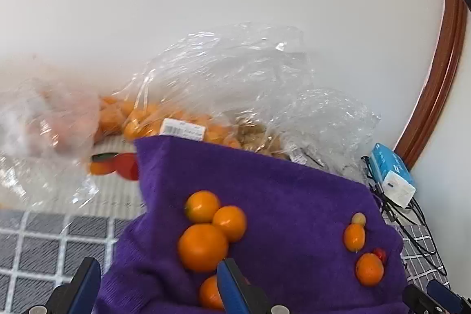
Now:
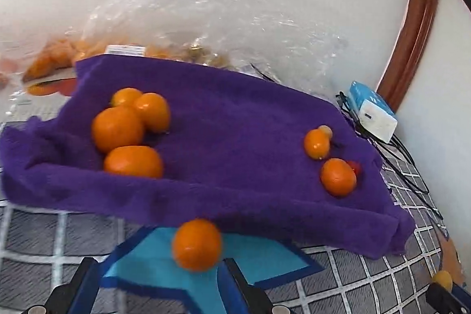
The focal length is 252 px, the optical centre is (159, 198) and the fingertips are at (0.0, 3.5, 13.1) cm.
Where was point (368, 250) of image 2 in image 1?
out of view
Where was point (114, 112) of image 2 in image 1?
[202, 233]
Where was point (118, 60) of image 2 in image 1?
[180, 145]
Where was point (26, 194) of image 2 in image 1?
out of view
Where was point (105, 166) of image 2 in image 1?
[202, 297]
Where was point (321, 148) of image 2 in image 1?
[358, 242]
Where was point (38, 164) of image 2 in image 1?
[149, 305]
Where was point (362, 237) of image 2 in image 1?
out of view
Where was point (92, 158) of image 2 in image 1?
[187, 286]
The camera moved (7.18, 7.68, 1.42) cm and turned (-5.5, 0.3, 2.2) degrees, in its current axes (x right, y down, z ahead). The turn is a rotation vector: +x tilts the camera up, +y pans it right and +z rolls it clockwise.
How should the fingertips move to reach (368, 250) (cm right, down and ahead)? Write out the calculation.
Match in image 1: out of view, so can't triangulate
Estimated depth ≈ 16.9 cm
Right of the camera ≈ 19.4 cm
Down from the camera ≈ 4.8 cm
Offset = (right, down, depth) - fingertips = (19.4, 4.8, 16.9) - (0.0, 3.5, 13.1) = (19.4, 1.3, 3.8) cm
Between the fingers? no
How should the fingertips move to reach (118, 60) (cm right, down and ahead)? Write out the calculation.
Match in image 1: (180, 145)
Lens distortion: too large to triangulate
Estimated depth ≈ 26.7 cm
Right of the camera ≈ -4.9 cm
Down from the camera ≈ -16.6 cm
Offset = (right, down, depth) - fingertips = (-4.9, -16.6, 26.7) - (0.0, 3.5, 13.1) = (-4.9, -20.1, 13.6) cm
Between the fingers? no
